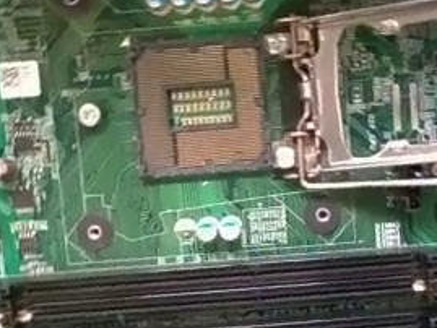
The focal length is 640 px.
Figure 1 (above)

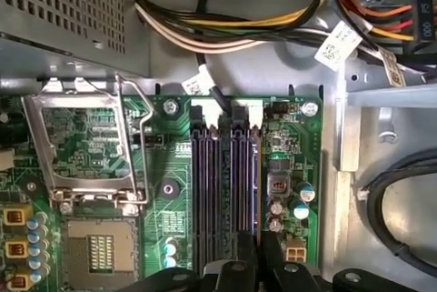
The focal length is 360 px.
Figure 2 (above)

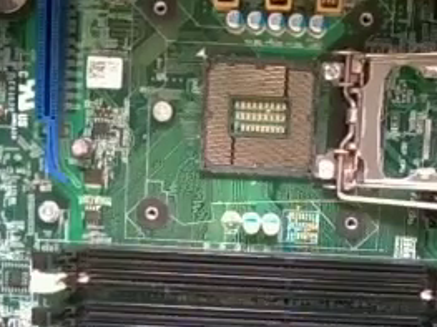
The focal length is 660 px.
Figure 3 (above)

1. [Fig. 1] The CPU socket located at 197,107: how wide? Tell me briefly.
4.0 cm or so.
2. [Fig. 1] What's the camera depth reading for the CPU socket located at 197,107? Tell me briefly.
20.5 cm, roughly.
